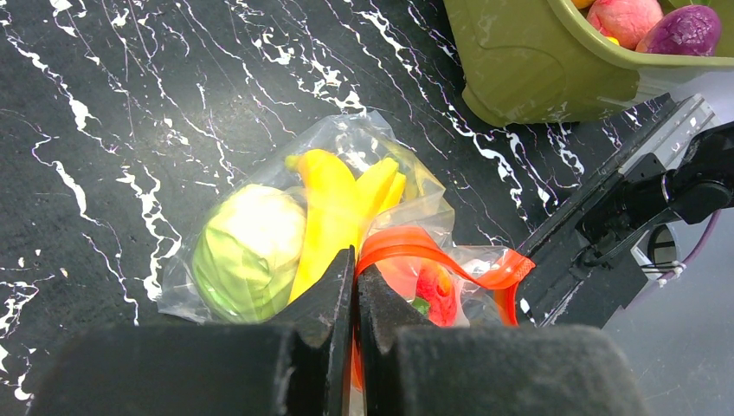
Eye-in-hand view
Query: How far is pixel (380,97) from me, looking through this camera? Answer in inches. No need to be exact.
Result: 16in.
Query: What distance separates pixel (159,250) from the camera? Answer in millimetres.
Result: 307mm.
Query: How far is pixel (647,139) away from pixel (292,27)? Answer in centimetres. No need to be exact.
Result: 53cm.
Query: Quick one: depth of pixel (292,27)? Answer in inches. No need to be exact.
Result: 16in.
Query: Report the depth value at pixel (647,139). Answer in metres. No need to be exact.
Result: 0.55m.
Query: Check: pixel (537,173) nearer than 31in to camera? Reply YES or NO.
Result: YES.
